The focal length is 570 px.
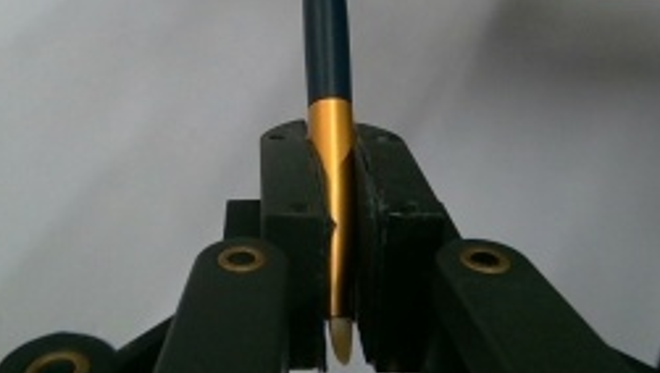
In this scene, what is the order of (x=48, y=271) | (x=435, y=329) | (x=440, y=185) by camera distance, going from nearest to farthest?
(x=435, y=329) → (x=48, y=271) → (x=440, y=185)

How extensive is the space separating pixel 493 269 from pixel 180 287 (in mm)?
107

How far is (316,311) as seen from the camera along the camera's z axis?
3.22 inches

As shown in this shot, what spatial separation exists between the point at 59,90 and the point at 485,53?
16.1 cm

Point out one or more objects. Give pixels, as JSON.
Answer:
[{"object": "dark blue barrel", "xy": [324, 6]}]

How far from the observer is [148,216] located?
16.7 centimetres

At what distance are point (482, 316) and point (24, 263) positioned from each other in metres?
0.13

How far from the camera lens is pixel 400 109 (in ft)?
0.69

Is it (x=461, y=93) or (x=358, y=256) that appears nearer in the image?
(x=358, y=256)

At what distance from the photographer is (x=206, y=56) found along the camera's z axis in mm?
199

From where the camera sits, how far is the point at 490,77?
228 millimetres

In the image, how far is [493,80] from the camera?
0.23m

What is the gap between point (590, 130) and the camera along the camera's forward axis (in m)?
0.23

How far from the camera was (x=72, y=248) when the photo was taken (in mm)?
157

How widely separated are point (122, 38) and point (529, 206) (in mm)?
154

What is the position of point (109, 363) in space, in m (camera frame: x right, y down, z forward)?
(-0.024, 0.019, 0.061)

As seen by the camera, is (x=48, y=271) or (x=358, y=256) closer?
(x=358, y=256)

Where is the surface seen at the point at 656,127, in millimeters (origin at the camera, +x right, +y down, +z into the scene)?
(127, -24, 237)
